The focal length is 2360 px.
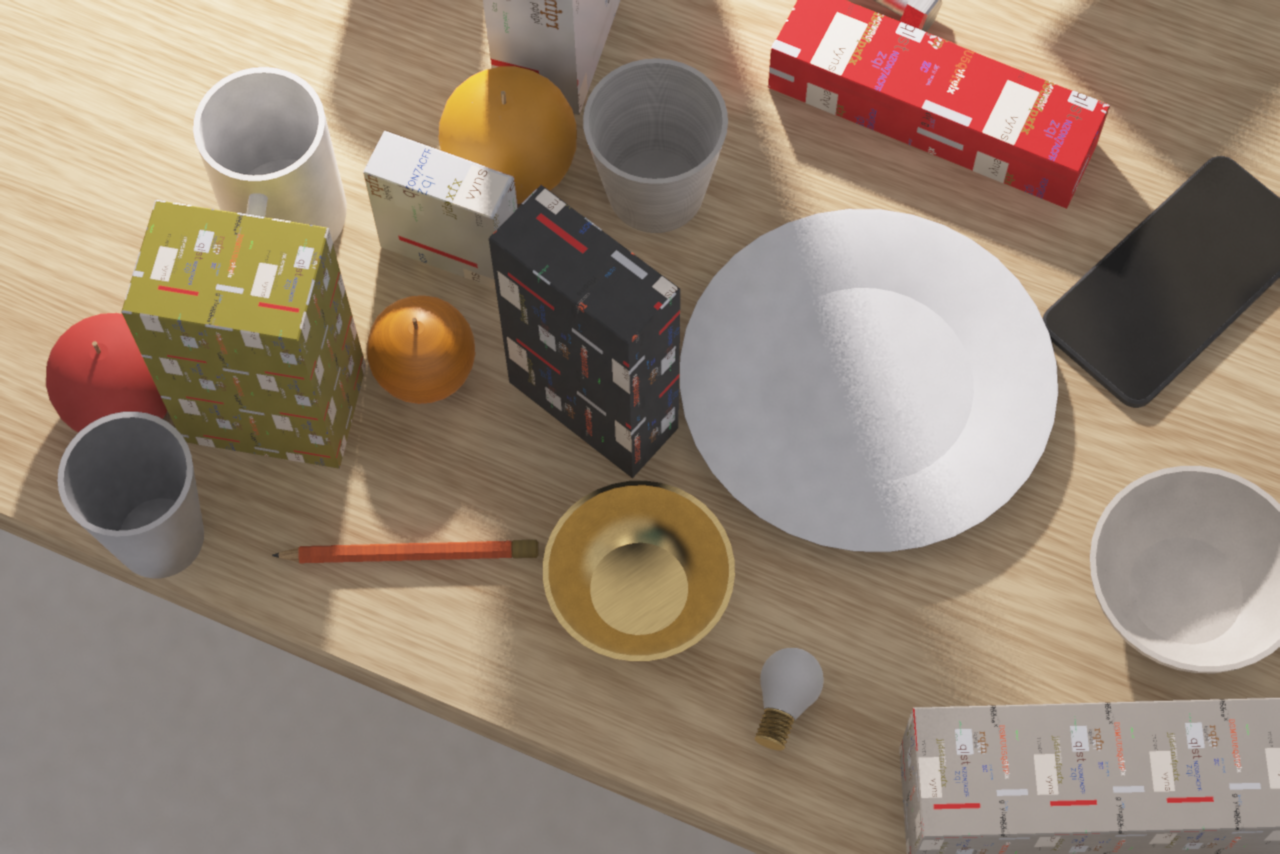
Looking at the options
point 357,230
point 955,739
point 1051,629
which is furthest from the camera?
point 357,230

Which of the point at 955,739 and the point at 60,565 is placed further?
the point at 60,565

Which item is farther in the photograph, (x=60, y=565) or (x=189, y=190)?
(x=60, y=565)

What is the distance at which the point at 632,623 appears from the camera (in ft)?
4.133

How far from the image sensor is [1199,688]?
4.091 feet

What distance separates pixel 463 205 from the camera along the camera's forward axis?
1268 mm

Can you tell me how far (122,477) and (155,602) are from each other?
795mm

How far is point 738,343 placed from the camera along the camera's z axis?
131.9 cm

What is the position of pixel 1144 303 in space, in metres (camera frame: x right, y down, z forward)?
(0.284, -0.070, 1.328)

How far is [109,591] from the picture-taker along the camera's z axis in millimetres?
2038

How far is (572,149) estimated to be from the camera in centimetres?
133.4

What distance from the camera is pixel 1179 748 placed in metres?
1.157

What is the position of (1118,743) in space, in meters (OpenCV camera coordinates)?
(0.235, 0.155, 1.158)

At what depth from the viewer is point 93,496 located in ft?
4.080

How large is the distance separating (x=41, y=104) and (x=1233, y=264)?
0.700m

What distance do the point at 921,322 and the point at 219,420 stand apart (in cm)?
39.3

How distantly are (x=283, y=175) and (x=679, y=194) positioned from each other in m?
0.217

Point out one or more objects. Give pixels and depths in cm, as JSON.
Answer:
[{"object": "mug", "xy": [269, 141], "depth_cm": 135.5}, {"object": "plate", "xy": [868, 380], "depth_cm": 131.6}]
